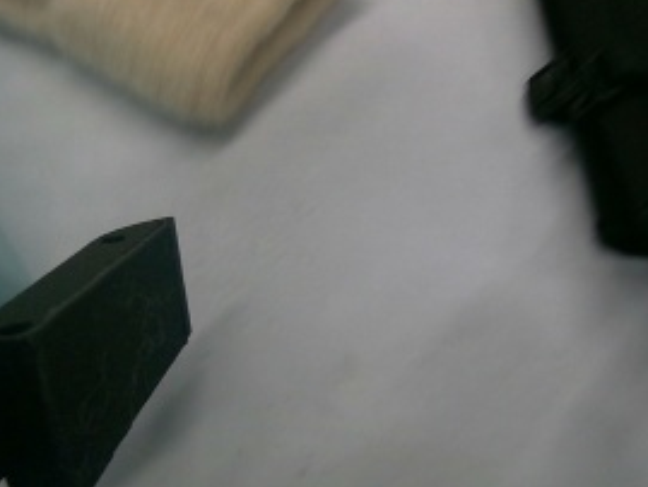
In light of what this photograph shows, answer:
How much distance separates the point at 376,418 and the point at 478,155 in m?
0.072

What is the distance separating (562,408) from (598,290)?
0.030m

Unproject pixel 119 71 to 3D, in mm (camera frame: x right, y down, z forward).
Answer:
(-50, -42, 137)

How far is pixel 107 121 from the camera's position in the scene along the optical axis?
0.144 metres

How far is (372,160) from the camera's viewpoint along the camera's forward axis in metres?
0.136

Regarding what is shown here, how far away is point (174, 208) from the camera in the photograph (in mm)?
132

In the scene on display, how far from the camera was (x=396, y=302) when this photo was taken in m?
0.118

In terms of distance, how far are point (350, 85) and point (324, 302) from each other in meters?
0.064

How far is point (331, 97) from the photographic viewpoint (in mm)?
145

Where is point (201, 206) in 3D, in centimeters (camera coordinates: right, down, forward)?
(-2.9, -0.9, 13.2)

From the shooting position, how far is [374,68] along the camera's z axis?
14.9cm

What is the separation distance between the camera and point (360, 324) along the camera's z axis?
0.382 feet

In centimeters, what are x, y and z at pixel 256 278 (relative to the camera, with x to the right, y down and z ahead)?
(-1.5, 0.8, 12.3)

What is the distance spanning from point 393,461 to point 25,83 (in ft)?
0.443

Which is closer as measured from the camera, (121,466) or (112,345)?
(112,345)

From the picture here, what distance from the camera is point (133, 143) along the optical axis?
141 mm

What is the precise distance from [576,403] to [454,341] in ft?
0.097

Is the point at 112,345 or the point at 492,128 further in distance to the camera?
the point at 492,128

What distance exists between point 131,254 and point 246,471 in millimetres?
51

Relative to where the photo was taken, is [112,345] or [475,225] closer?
[112,345]

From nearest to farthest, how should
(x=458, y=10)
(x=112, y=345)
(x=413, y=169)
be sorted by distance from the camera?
(x=112, y=345) → (x=413, y=169) → (x=458, y=10)

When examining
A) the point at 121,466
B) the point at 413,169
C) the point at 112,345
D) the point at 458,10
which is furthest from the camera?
the point at 458,10

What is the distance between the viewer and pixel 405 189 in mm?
131
